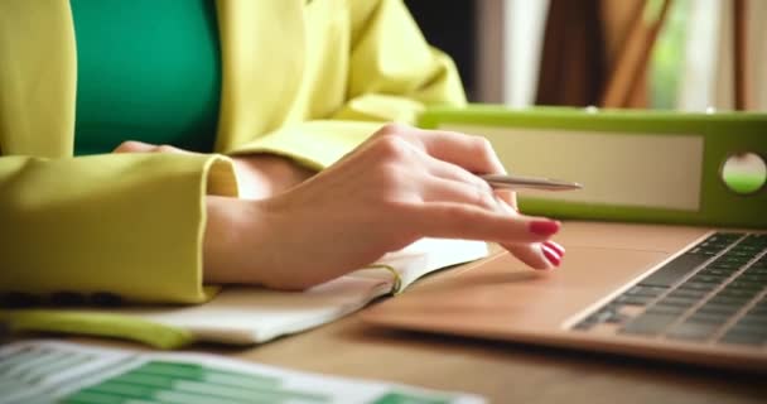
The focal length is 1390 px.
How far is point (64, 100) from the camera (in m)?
0.862
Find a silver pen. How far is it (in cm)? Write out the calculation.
Position in the image: (529, 182)
Edge pixels: (480, 177), (582, 186)
Span in the image = √((582 − 480)² + (186 − 177)²) = 102 px
Physical span ≈ 5.8 cm
Distance = focal length × physical span ÷ span in the image = 1390 × 5.8 ÷ 102 = 79.0 cm
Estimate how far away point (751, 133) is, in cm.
91.0
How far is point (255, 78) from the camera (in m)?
0.978
